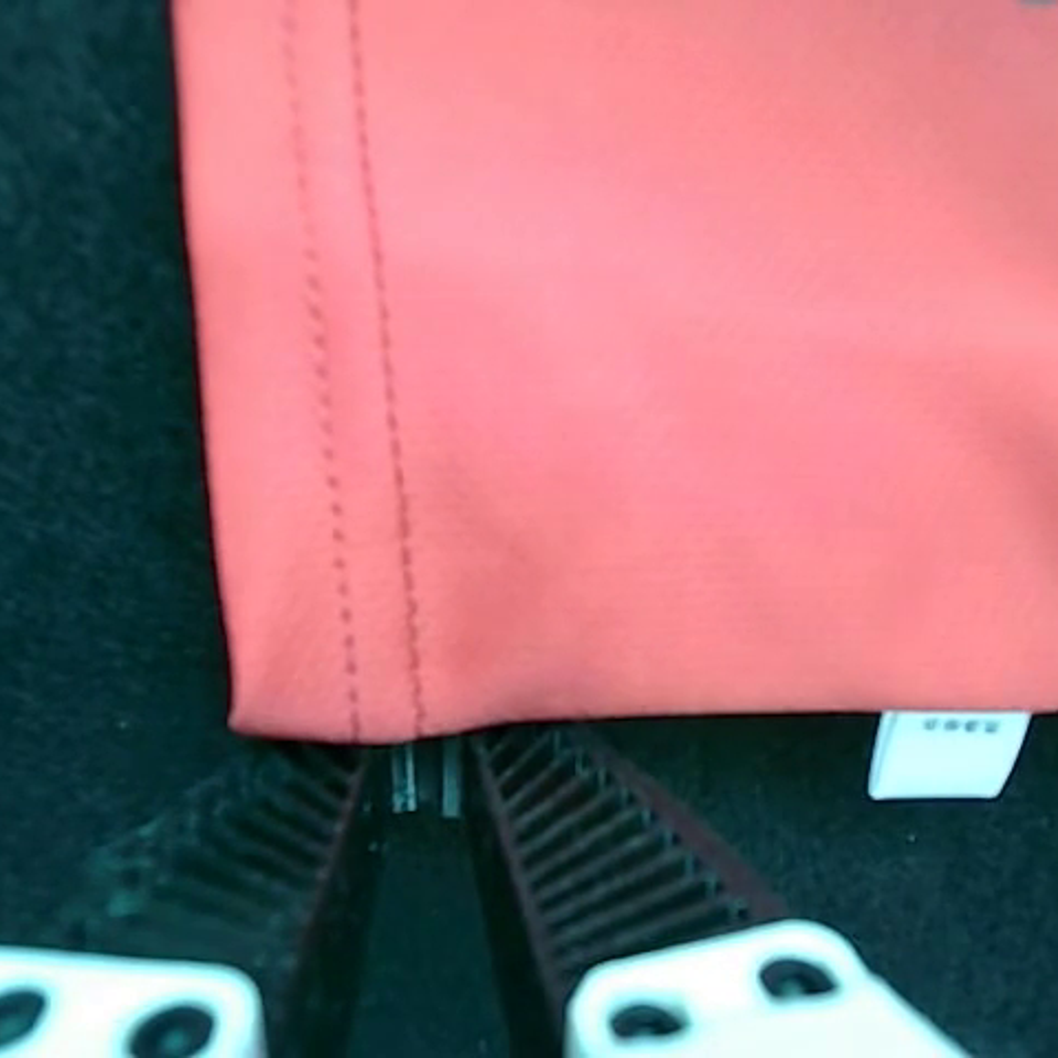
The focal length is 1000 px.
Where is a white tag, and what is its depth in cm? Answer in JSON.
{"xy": [946, 752], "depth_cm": 11.8}
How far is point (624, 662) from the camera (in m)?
0.107
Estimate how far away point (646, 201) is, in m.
0.106
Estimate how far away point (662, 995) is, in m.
0.074
